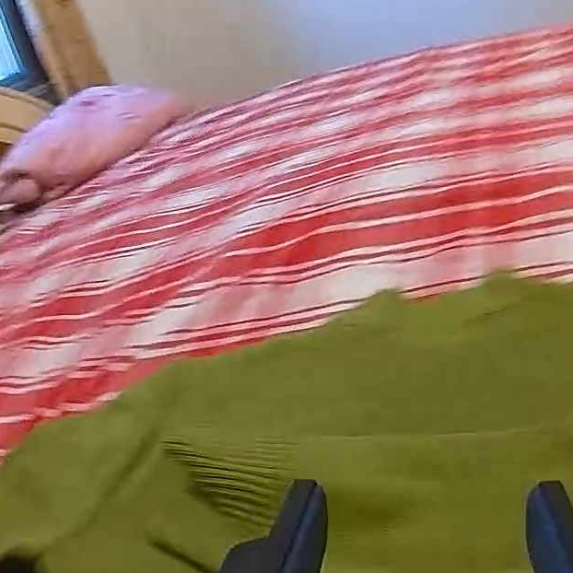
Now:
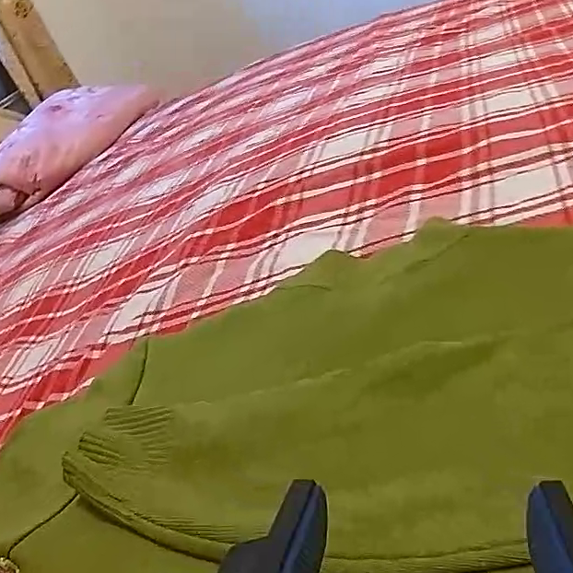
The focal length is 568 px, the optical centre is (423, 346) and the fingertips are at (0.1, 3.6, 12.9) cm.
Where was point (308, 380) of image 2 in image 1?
[370, 428]
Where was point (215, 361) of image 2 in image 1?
[261, 394]
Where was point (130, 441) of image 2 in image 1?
[163, 472]
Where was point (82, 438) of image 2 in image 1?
[104, 459]
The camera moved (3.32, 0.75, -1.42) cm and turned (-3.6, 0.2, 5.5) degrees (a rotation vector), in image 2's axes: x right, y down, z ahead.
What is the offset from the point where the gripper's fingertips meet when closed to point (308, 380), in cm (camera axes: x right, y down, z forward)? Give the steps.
Same point in image 1: (370, 428)
Lens distortion: small
With the camera's turn undone = (370, 428) rotated by (3.6, -0.2, -5.5) degrees = (375, 397)
Disparity in x = 375 − 308 = 67 px
Pixels from centre = 375 − 423 = -48 px
Depth = (focal length × move right − pixels from centre × move ahead) / disparity = (568 × 3.32 − (-48) × (-1.42)) / 67 = (1885.76 − 68.16) / 67 = 1817.6 / 67 = 27.1 cm
Right of the camera = (x − centre x) × depth / focal length = (308 − 423) × 27.1 / 568 = -5.5 cm
Down from the camera = (y − centre y) × depth / focal length = (380 − 346) × 27.1 / 568 = 1.6 cm
From the fingertips = (right, down, depth) − fingertips = (-5.5, 1.6, 27.1) − (0.1, 3.6, 12.9) = (-5.6, -2.0, 14.2) cm
Would the fingertips close on that exact spot? no
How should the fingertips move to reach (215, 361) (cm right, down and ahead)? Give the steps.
Same point in image 1: (261, 394)
Lens distortion: too large to triangulate
Depth ≈ 32.3 cm
Right of the camera ≈ -12.4 cm
Down from the camera ≈ 0.9 cm
From the fingertips = (right, down, depth) − fingertips = (-12.4, 0.9, 32.3) − (0.1, 3.6, 12.9) = (-12.5, -2.7, 19.4) cm
Would the fingertips close on that exact spot? no
